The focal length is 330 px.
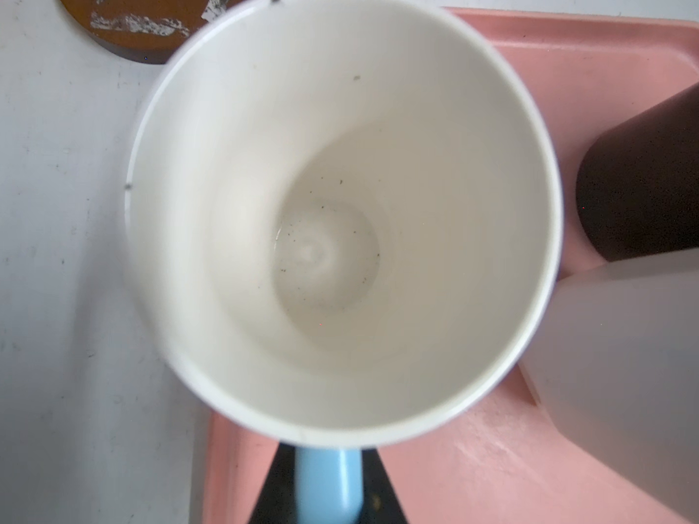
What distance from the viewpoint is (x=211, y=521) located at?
5.67 inches

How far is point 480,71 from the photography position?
0.067 m

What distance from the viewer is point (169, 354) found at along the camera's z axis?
5.7 centimetres

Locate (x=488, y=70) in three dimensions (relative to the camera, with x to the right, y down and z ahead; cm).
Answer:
(2.7, -3.6, 6.6)

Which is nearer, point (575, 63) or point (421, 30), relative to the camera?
point (421, 30)

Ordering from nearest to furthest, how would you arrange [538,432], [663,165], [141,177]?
[141,177], [663,165], [538,432]

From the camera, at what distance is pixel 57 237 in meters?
0.154

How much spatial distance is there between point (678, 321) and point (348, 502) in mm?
92

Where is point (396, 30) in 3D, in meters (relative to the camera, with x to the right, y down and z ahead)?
(0.010, -0.045, 0.068)

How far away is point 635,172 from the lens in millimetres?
151

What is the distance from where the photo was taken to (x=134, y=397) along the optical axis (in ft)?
0.502

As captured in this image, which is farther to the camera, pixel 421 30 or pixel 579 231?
pixel 579 231

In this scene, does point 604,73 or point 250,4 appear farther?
point 604,73

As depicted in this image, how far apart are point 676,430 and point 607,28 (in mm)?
193

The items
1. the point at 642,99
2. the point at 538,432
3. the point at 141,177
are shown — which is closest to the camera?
the point at 141,177

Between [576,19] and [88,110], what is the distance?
0.261m

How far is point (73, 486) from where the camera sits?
0.483 ft

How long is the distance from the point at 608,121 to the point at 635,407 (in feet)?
0.506

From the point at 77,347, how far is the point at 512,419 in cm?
21.3

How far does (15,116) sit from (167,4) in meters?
0.097

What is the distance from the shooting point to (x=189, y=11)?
15.7 cm

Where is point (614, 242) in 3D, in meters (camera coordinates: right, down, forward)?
(0.126, -0.009, 0.169)

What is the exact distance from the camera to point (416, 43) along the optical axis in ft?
0.228
